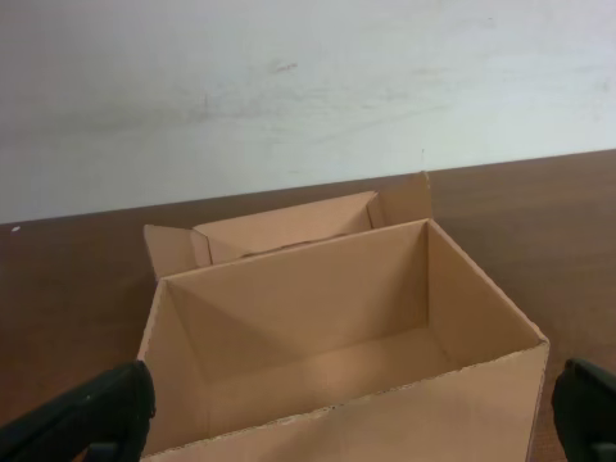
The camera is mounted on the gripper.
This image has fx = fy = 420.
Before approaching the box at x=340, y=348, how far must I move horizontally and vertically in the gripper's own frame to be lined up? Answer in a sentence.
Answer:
You'd move 16 mm left and 159 mm down.
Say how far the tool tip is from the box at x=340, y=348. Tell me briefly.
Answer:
approx 248 mm
